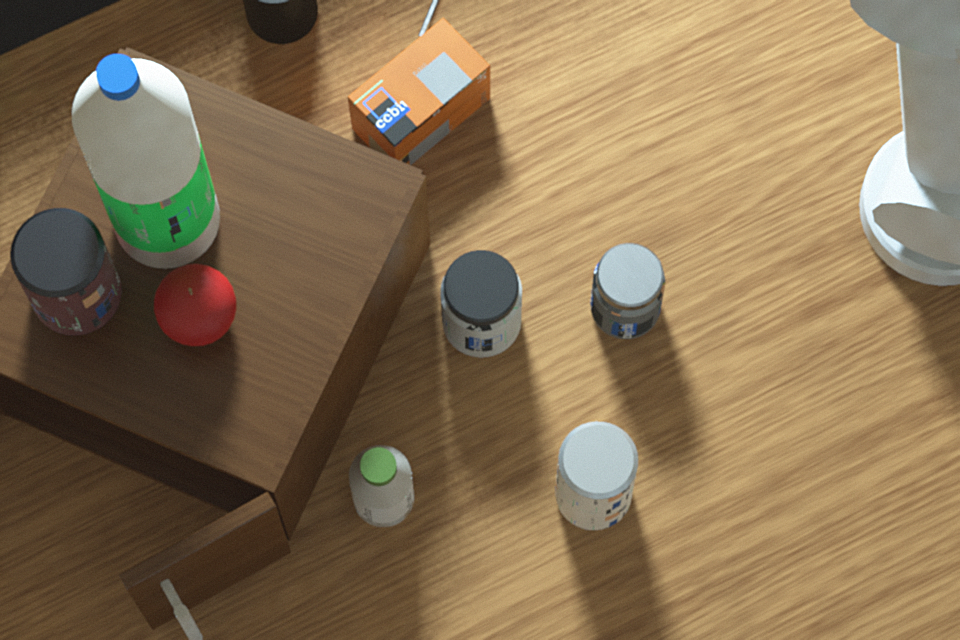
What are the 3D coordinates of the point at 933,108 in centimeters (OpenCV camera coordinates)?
(35.7, -16.6, 213.5)

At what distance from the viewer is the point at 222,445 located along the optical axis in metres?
2.19

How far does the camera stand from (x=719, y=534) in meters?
2.34

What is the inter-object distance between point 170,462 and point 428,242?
299mm

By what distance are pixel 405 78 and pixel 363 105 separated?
45mm

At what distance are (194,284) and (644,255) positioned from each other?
0.40 meters

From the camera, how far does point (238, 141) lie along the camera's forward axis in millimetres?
2265

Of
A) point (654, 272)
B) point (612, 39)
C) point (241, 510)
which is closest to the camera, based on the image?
point (241, 510)

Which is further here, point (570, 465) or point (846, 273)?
point (846, 273)

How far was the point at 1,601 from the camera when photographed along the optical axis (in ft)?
7.63

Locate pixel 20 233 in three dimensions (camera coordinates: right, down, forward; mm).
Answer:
(-360, -68, 2125)

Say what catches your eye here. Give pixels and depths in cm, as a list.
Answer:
- box (421,95): 238.1 cm
- can (66,271): 211.5 cm

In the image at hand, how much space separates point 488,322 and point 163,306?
291 mm

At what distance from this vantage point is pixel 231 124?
7.445 ft

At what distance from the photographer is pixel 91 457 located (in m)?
2.36

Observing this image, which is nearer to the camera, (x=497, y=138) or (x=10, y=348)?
(x=10, y=348)

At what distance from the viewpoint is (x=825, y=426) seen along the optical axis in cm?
236.9

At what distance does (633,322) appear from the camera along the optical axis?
2.34 metres
